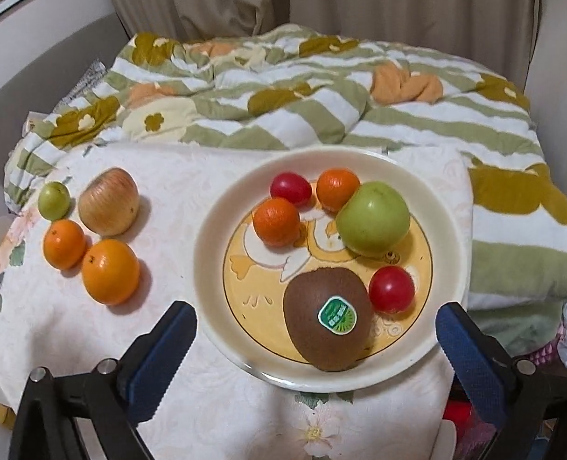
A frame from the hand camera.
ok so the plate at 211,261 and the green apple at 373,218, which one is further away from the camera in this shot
the plate
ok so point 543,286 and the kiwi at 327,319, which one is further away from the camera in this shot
point 543,286
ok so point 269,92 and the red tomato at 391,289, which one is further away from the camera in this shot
point 269,92
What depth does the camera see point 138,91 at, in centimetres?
approximately 86.7 centimetres
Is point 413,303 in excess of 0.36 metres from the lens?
no
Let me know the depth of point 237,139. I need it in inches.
approximately 21.1 inches
